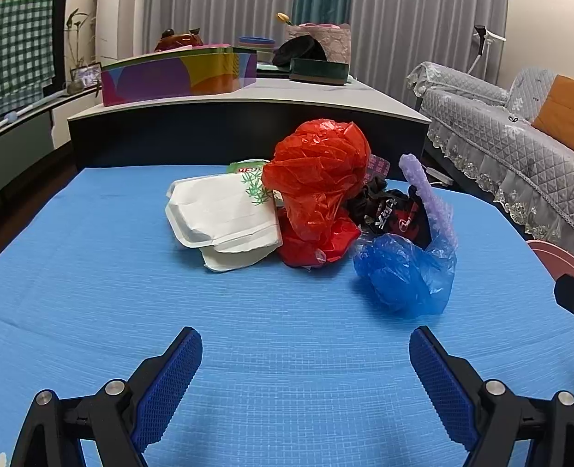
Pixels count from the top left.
Input: How much distance separates the camera from the crumpled red plastic bag at pixel column 319, row 181? Tell me briefly.
Output: The camera is 7.9 inches from the crumpled red plastic bag at pixel column 319, row 181.
Input: Distance from the crumpled red plastic bag at pixel column 319, row 181 to the dark printed wrapper at pixel column 392, row 218? Tell me briefly.
Output: Somewhere around 3.6 inches.
Input: The point at column 434, row 149 is it farther from camera than the crumpled blue plastic bag at pixel column 402, row 271?
Output: yes
Input: Which is nearest the camera out of the dark printed wrapper at pixel column 392, row 218 and the point at column 333, row 212? Tell me briefly.
Output: The nearer one is the point at column 333, row 212.
Input: Depth estimate for the blue-clothed table at pixel column 76, row 283, please. Tell me briefly.
Output: The camera is 8.0 inches from the blue-clothed table at pixel column 76, row 283.
Input: Hey, which is nearer the camera, the point at column 471, row 161 or the white foam clamshell box at pixel column 222, row 218? Tell me briefly.
Output: The white foam clamshell box at pixel column 222, row 218 is nearer.
Input: Could you check which is nearer to the camera, the point at column 106, row 296 or the point at column 253, row 32? Tell me briefly.
Output: The point at column 106, row 296 sits closer.
Input: What's the depth of the point at column 487, row 330 in this frame? Tell me briefly.
Output: It's roughly 7.1 inches from the lens.
